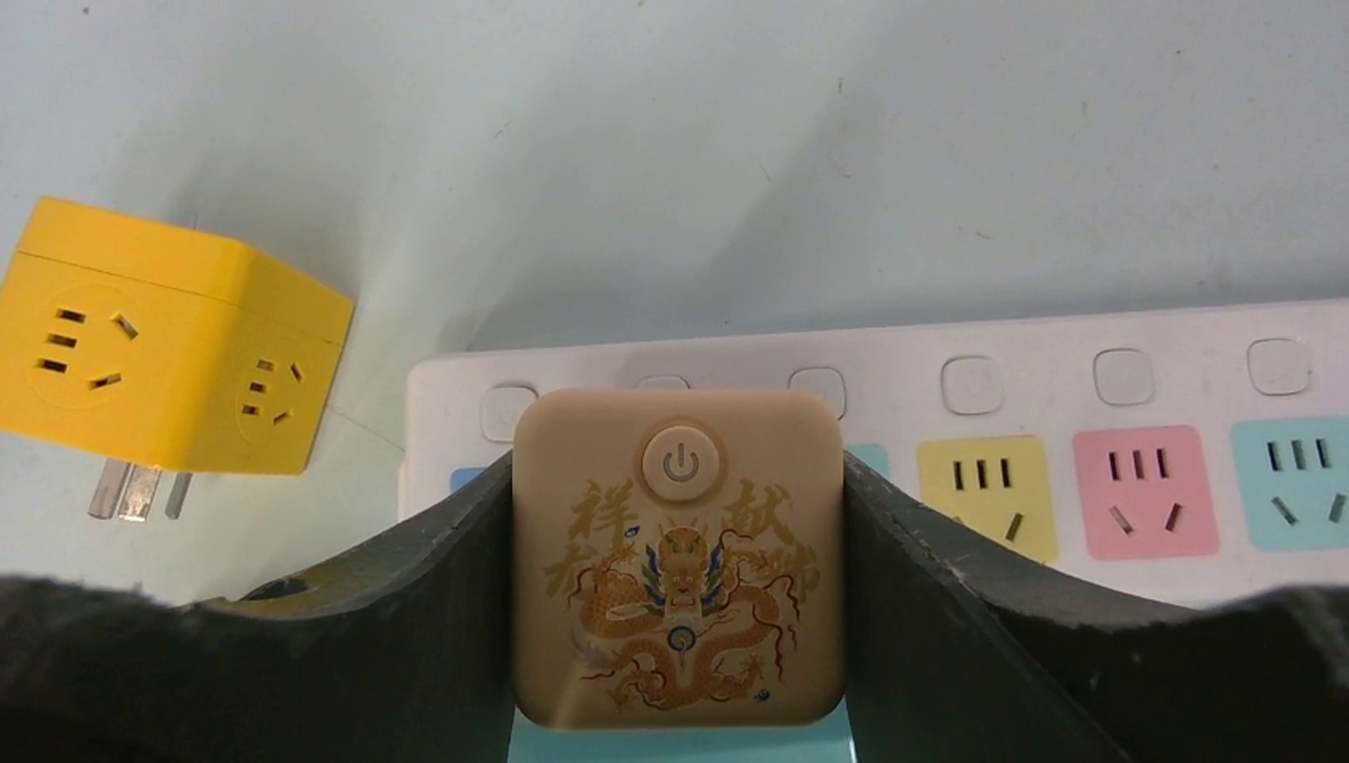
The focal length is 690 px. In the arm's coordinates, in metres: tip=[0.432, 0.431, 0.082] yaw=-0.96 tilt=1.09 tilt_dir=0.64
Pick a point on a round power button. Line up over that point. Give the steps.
Round power button: at (681, 460)
Going straight down, the gripper lands at: (677, 462)
Error right in the picture ≈ 0.003 m
Error up in the picture ≈ -0.003 m
Picture right, in the arm's axes = (cos(yaw), sin(yaw)) = (cos(-0.96), sin(-0.96)) = (0.574, -0.819)
Picture up, in the arm's axes = (-sin(yaw), cos(yaw)) = (0.819, 0.574)
Move = error right × picture right + error up × picture up = 0.003 × (0.574, -0.819) + (-0.003) × (0.819, 0.574) = (-0.001, -0.004) m
New position = tip + move = (0.432, 0.431) + (-0.001, -0.004) = (0.431, 0.427) m
Distance to move = √((-0.001)² + (-0.004)²) = 0.004 m
Lined up to begin with (within 0.02 m)? 0.004 < 0.02, so yes
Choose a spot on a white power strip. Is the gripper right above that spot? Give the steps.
White power strip: at (1127, 441)
Going straight down, the gripper lands at: (677, 462)
Error right in the picture ≈ 0.118 m
Error up in the picture ≈ 0.009 m
Picture right, in the arm's axes = (cos(yaw), sin(yaw)) = (cos(-0.96), sin(-0.96)) = (0.574, -0.819)
Picture up, in the arm's axes = (-sin(yaw), cos(yaw)) = (0.819, 0.574)
Move = error right × picture right + error up × picture up = 0.118 × (0.574, -0.819) + 0.009 × (0.819, 0.574) = (0.075, -0.091) m
New position = tip + move = (0.432, 0.431) + (0.075, -0.091) = (0.507, 0.340) m
Distance to move = √(0.075² + (-0.091)²) = 0.118 m
Lined up (within 0.02 m)? 0.118 ≥ 0.02, so no
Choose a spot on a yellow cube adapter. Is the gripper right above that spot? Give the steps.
Yellow cube adapter: at (171, 348)
Going straight down, the gripper lands at: (677, 462)
Error right in the picture ≈ -0.122 m
Error up in the picture ≈ 0.027 m
Picture right, in the arm's axes = (cos(yaw), sin(yaw)) = (cos(-0.96), sin(-0.96)) = (0.574, -0.819)
Picture up, in the arm's axes = (-sin(yaw), cos(yaw)) = (0.819, 0.574)
Move = error right × picture right + error up × picture up = -0.122 × (0.574, -0.819) + 0.027 × (0.819, 0.574) = (-0.048, 0.115) m
New position = tip + move = (0.432, 0.431) + (-0.048, 0.115) = (0.384, 0.546) m
Distance to move = √((-0.048)² + 0.115²) = 0.125 m
Lined up (within 0.02 m)? 0.125 ≥ 0.02, so no
